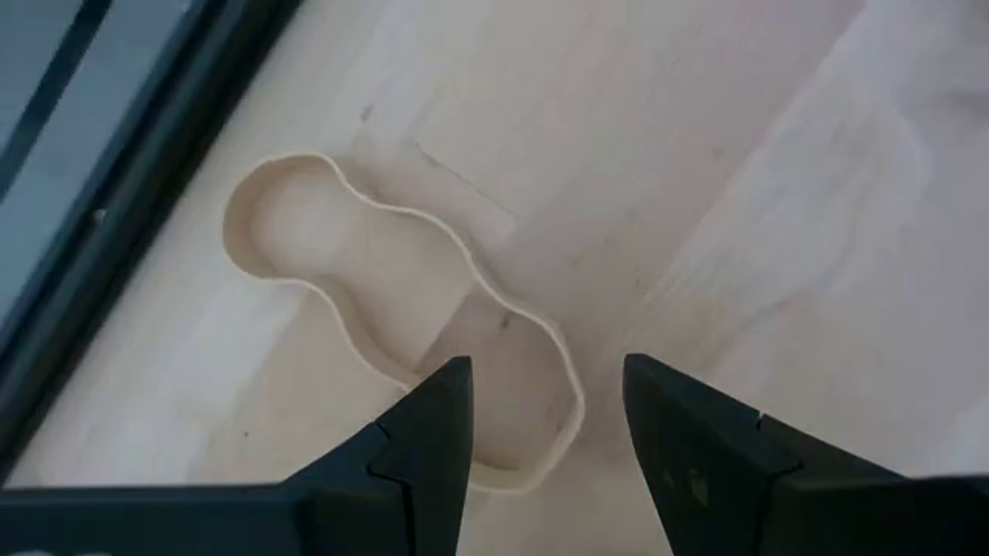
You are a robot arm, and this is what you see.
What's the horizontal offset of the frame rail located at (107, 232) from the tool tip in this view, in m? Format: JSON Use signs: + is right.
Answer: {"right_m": -0.145}
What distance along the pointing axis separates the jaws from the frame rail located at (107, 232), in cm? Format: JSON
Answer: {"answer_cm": 6.9}
